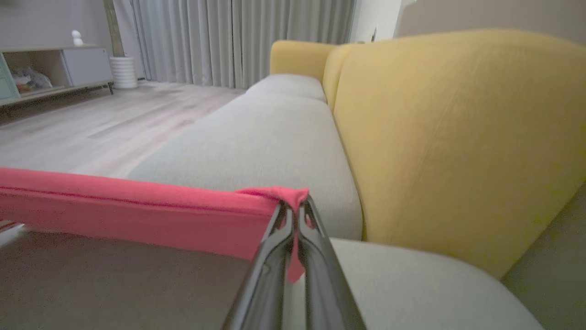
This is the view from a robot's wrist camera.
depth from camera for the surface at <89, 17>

The surface at <89, 17> sits 2.29 m from the camera.

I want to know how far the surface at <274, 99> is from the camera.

The depth of the surface at <274, 99> is 1.12 m.

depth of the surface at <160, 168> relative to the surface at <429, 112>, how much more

With the surface at <429, 112> set to zero depth, the surface at <160, 168> sits at 0.16 m.

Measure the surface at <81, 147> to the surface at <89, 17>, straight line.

The real-world distance between the surface at <81, 147> and the surface at <89, 17> is approximately 2.08 m.

